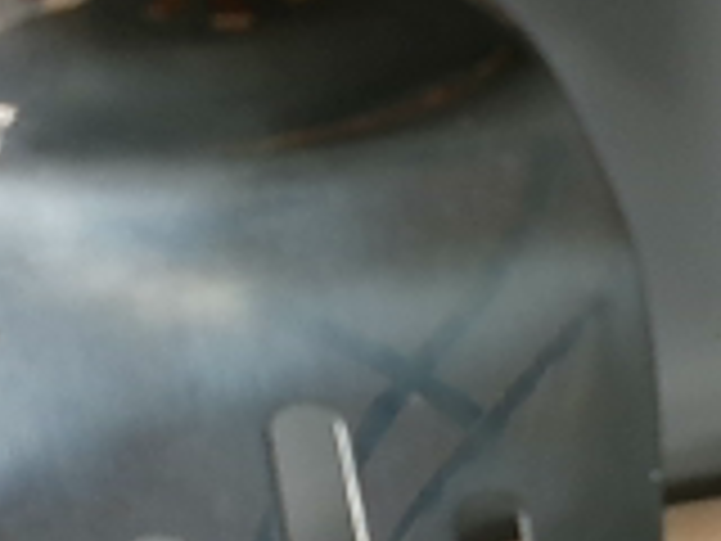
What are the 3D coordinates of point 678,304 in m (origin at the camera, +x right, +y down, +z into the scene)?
(0.034, 0.004, 0.145)

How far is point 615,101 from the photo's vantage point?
0.134 m

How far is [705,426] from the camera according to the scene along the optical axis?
0.503 ft

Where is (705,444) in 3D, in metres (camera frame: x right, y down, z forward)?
(0.039, 0.020, 0.154)

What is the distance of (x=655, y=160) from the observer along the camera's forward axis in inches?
5.40

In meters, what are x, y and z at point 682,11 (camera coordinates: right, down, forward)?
(0.031, -0.025, 0.130)

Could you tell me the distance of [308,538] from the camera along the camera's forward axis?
155mm

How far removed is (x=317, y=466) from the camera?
148mm

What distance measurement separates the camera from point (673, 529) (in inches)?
5.71

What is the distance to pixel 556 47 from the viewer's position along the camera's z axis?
0.429 feet

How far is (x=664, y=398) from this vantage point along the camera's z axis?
5.96 inches

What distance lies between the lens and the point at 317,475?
0.149m
